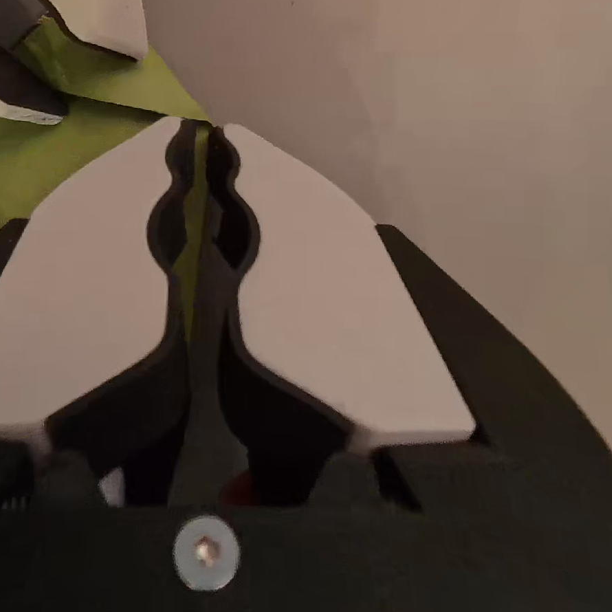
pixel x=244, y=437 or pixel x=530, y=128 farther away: pixel x=530, y=128
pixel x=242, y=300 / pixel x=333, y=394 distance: 0.018 metres
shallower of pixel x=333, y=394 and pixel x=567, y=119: pixel x=333, y=394
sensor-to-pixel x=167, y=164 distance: 0.102 metres
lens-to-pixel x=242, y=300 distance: 0.081 metres
